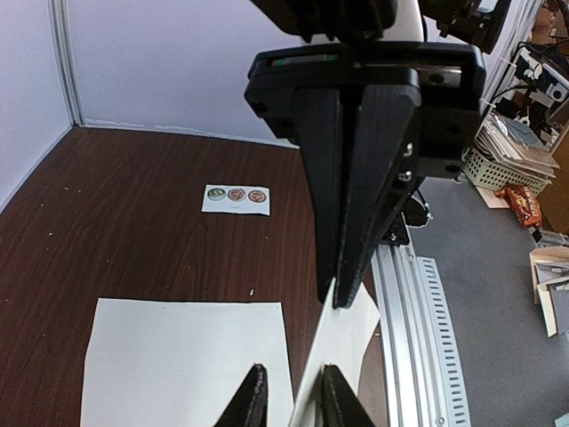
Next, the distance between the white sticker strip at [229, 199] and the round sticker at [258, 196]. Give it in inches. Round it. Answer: 2
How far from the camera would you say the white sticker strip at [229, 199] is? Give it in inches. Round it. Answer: 20
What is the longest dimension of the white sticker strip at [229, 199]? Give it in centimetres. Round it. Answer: 12
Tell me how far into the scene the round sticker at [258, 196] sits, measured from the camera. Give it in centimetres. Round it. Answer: 53
